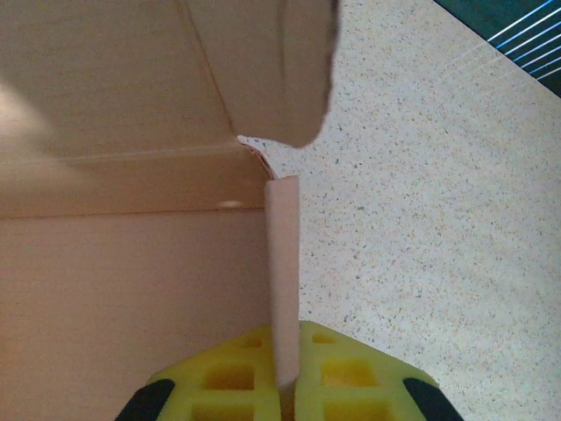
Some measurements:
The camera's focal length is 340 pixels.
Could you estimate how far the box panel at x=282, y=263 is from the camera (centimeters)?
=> Depth: 6.4 cm.
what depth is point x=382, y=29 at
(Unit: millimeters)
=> It's roughly 359 mm from the lens.
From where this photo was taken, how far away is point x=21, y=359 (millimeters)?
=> Looks like 153 mm.
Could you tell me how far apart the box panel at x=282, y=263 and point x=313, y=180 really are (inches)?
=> About 9.1 in apart.
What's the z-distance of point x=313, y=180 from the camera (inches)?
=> 11.4 in.
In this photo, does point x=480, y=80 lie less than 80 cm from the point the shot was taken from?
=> Yep.
